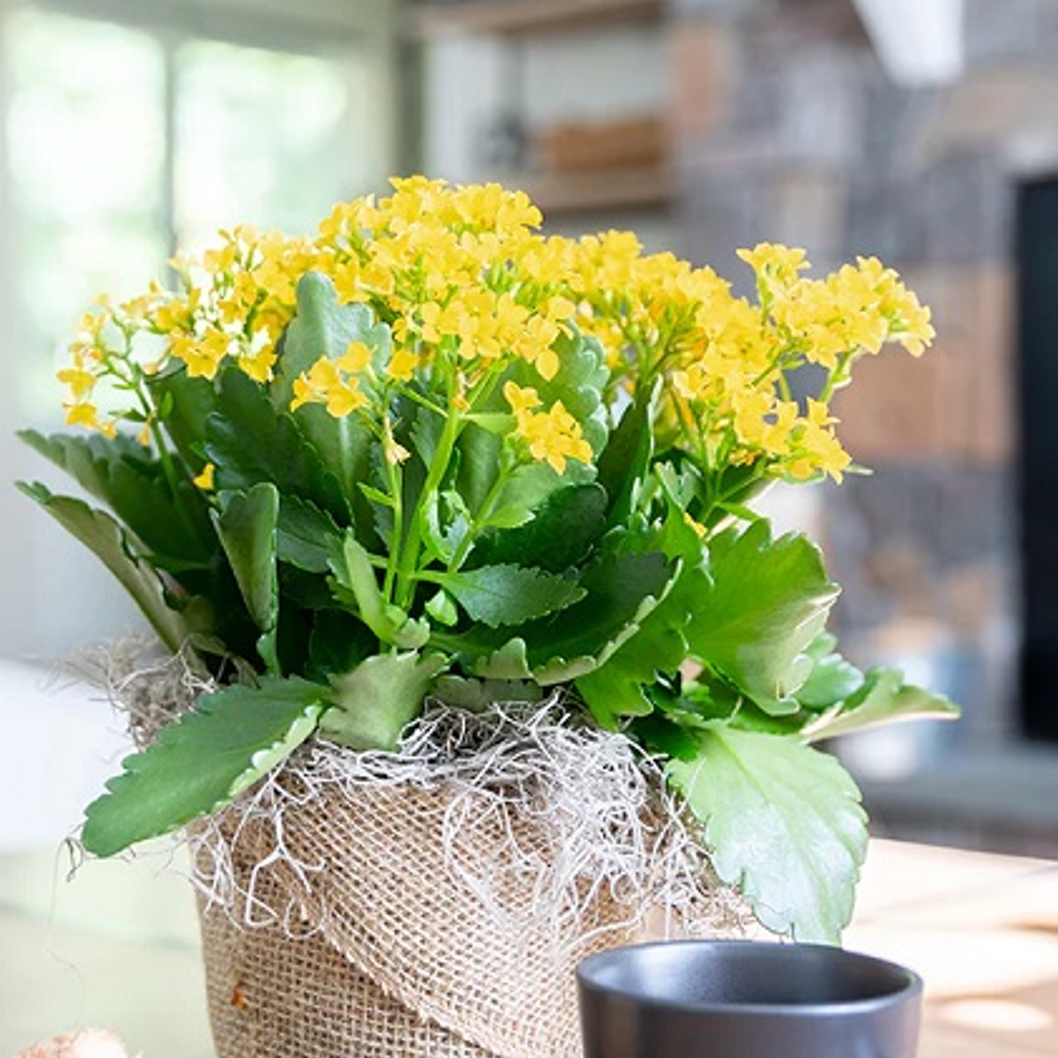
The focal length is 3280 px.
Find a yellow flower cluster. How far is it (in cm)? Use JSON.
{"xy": [521, 320], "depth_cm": 89.1}
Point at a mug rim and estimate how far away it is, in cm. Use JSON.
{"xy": [747, 953], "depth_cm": 89.5}
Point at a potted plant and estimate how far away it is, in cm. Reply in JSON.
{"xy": [471, 632], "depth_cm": 95.3}
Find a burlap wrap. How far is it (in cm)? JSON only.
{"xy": [430, 946], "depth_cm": 96.1}
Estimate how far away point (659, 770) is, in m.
0.98
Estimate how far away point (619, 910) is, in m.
0.98
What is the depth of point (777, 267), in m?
0.97
